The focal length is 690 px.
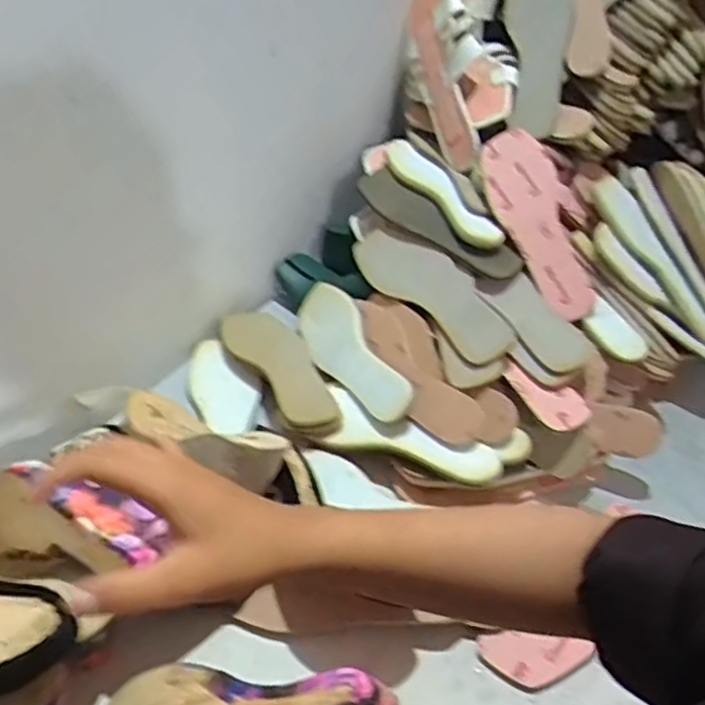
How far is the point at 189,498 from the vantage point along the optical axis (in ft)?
1.11

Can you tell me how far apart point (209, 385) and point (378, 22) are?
1.629 feet

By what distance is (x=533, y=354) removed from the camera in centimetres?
72.5

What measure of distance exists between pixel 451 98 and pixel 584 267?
0.843ft

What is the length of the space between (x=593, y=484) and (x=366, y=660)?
31.2cm

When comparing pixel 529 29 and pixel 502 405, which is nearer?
pixel 502 405

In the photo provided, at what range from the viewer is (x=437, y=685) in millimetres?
599

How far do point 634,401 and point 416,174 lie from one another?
1.262ft

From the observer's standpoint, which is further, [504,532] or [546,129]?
[546,129]

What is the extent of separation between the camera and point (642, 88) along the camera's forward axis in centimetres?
77.4

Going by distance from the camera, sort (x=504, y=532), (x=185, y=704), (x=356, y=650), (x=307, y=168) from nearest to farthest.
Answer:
(x=504, y=532), (x=185, y=704), (x=356, y=650), (x=307, y=168)

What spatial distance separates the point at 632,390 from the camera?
2.695 feet

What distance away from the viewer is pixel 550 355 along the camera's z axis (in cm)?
71.8

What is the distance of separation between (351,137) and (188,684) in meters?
0.69

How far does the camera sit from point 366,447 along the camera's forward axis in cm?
71.7

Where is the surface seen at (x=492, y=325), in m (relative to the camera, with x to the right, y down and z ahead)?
(0.153, -0.029, 0.749)

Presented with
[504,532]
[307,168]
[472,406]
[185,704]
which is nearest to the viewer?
[504,532]

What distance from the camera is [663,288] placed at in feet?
2.61

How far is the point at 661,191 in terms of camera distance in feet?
2.75

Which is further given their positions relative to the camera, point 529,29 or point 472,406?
point 529,29

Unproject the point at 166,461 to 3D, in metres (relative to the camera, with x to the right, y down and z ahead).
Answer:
(-0.098, 0.057, 0.359)

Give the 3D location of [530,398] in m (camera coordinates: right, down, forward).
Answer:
(0.183, 0.047, 0.703)

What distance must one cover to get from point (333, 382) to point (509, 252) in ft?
0.81
